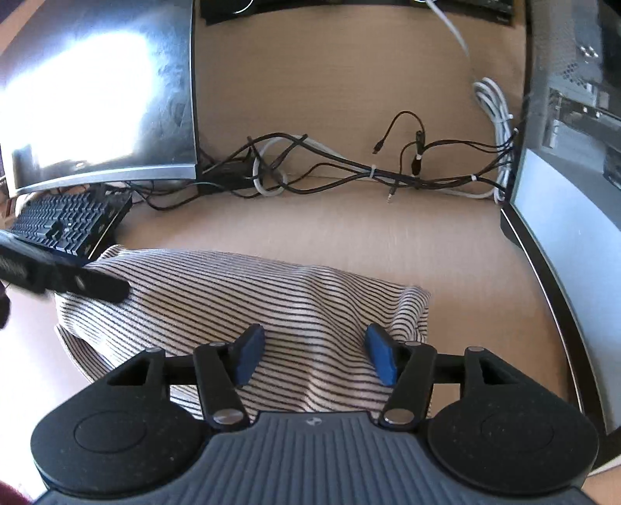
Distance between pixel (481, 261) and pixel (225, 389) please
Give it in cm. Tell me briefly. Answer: Taking depth into account, pixel (481, 261) and pixel (225, 389) are 31.3 cm apart.
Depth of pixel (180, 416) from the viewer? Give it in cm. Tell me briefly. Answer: From the lens, pixel (180, 416) is about 5.2 cm away.
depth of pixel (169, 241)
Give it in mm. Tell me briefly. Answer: Pixel (169, 241) lies at roughly 349 mm from the camera.
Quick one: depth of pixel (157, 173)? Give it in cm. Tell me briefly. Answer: In camera coordinates, pixel (157, 173) has a depth of 28.0 cm.
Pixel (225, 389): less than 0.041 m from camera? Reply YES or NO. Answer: NO.
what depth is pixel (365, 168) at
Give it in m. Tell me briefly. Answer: The z-distance from the camera to pixel (365, 168) is 0.402 m.
